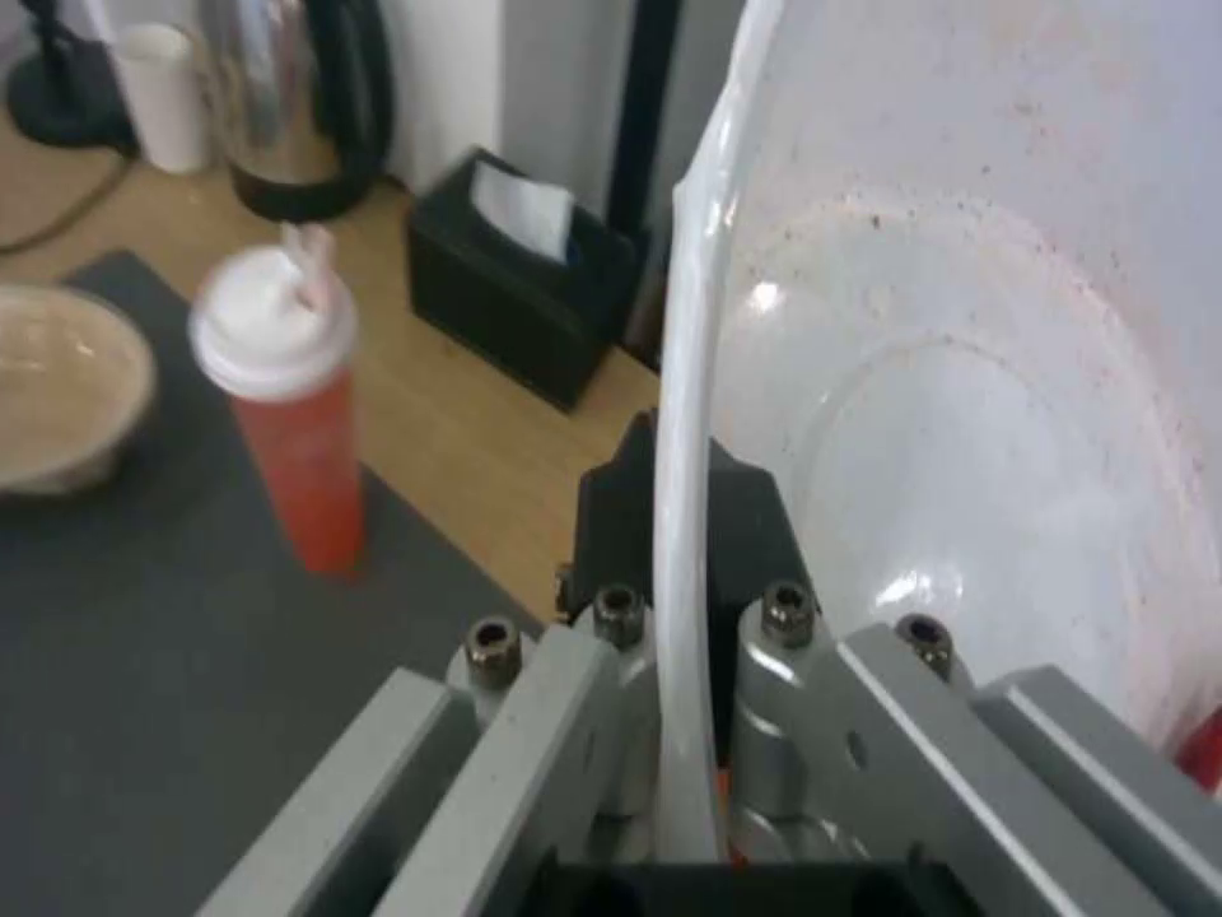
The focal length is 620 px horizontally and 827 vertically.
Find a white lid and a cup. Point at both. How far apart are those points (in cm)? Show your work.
White lid: at (269, 345), depth ≈ 35.9 cm
Cup: at (150, 52), depth ≈ 65.0 cm
Gap across the image ≈ 39.5 cm
Depth gap = 65.0 − 35.9 = 29.1 cm
Total distance = √(gap across the image² + depth gap²) = √(39.5² + 29.1²) = 49.1 cm
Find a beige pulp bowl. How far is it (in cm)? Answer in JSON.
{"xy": [78, 377], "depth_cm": 51.1}
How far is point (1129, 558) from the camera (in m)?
0.172
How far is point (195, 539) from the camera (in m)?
0.492
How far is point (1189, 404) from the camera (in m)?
0.171
